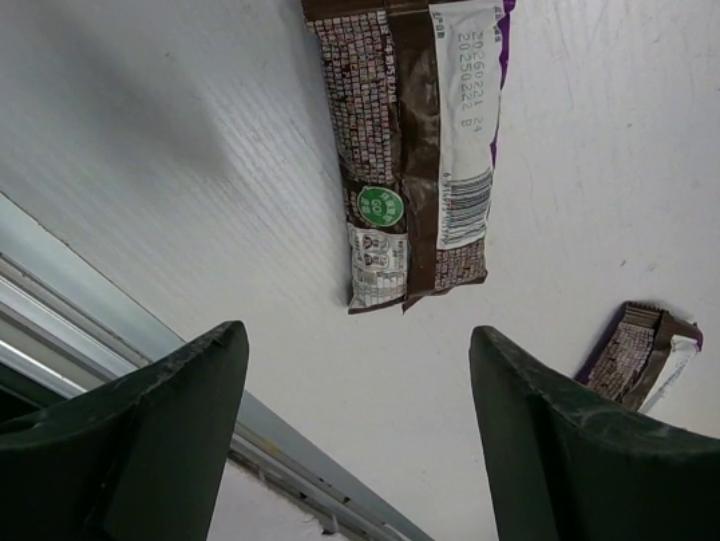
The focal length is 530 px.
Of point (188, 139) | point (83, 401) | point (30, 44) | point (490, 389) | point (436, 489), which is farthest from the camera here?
point (436, 489)

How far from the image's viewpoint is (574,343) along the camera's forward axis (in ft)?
0.951

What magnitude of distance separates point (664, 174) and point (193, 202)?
19.2 centimetres

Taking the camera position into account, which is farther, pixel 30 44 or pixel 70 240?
pixel 70 240

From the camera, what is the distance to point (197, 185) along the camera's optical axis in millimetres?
174

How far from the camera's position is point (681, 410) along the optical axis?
15.26 inches

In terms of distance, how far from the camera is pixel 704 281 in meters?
0.281

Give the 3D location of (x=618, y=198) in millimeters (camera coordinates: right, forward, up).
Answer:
(112, 223, 31)

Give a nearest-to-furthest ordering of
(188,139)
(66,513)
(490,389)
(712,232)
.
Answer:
(66,513) → (490,389) → (188,139) → (712,232)

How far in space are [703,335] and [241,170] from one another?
273mm

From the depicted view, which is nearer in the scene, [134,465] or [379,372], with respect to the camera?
[134,465]

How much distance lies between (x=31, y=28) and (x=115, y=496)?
121 mm

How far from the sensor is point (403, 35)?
0.142 meters

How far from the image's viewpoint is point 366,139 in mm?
159

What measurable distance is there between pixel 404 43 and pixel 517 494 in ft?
0.376

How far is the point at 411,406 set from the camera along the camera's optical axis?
293mm

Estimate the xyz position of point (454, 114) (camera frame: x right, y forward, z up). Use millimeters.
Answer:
(28, 155, 46)

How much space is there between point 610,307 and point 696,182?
0.254ft

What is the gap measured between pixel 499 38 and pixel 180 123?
0.320 feet

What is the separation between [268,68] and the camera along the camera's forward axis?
0.505ft

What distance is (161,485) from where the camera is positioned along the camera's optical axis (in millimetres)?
92

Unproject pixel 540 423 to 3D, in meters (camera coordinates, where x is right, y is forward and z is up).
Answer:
(0.027, 0.077, -0.023)
